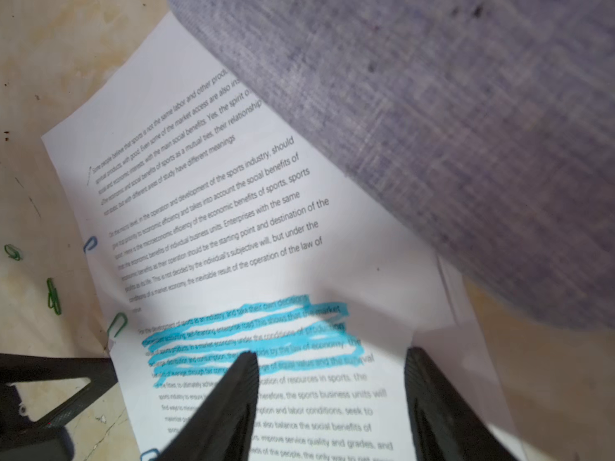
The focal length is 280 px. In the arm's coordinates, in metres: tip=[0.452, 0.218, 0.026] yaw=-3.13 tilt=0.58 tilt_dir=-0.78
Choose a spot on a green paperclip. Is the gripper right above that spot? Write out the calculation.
Green paperclip: at (53, 302)
Going straight down, the gripper lands at: (349, 348)
Offset right in the picture ≈ -0.251 m
Offset up in the picture ≈ -0.022 m (as if seen from straight overhead; perspective puts the point's pixel above the landing spot)
Picture right, in the arm's axes = (cos(yaw), sin(yaw)) = (cos(-3.13), sin(-3.13)) = (-1.000, -0.012)
Picture up, in the arm's axes = (-sin(yaw), cos(yaw)) = (0.012, -1.000)
Move = offset right * picture right + offset up * picture up = -0.251 * (-1.000, -0.012) + (-0.022) * (0.012, -1.000) = (0.251, 0.025) m
New position = tip + move = (0.452, 0.218) + (0.251, 0.025) = (0.703, 0.243) m
Length of the move = sqrt(0.251^2 + 0.025^2) = 0.252 m
Lined up (within 0.02 m)? 0.252 >= 0.02, so no
